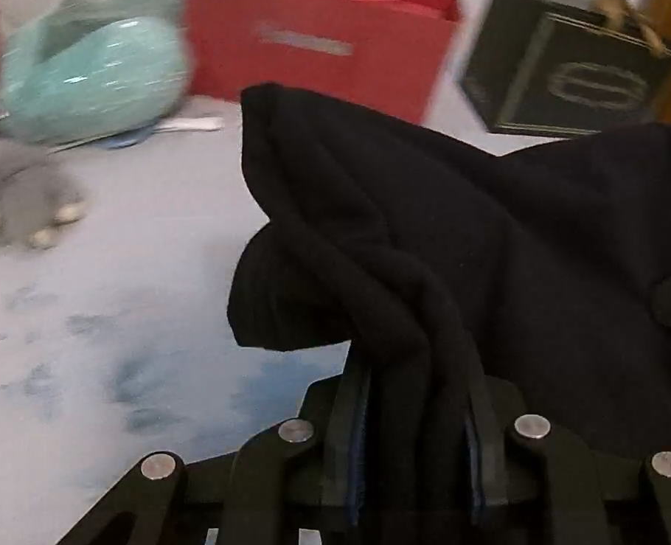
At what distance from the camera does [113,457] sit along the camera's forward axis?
257mm

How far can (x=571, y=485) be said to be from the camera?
0.192 ft

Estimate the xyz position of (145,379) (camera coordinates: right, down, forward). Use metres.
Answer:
(-0.134, 0.076, 0.293)

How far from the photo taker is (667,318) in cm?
12.3

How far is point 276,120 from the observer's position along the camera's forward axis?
11.0 cm

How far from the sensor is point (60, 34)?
0.356 meters

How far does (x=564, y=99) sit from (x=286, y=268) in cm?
50.5

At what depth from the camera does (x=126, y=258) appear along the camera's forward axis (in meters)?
0.347

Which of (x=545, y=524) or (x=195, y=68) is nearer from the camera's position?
(x=545, y=524)

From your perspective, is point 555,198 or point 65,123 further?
point 65,123

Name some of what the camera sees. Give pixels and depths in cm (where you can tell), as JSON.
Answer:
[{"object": "red paper bag", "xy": [326, 36], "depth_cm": 38.3}, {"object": "teal bag", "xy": [97, 73], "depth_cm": 35.0}, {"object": "grey plush toy", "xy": [1, 206]}, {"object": "black gift bag", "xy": [569, 58], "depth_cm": 42.0}, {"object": "dark navy garment", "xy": [488, 243], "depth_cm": 12.0}]

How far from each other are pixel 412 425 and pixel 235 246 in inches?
11.86

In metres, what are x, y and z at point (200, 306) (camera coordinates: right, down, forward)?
(-0.102, 0.027, 0.332)

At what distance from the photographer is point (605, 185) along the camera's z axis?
0.131 metres

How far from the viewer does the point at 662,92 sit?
0.478 metres

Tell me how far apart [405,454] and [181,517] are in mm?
45

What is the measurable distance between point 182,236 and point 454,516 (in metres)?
0.335

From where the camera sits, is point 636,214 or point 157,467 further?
point 636,214
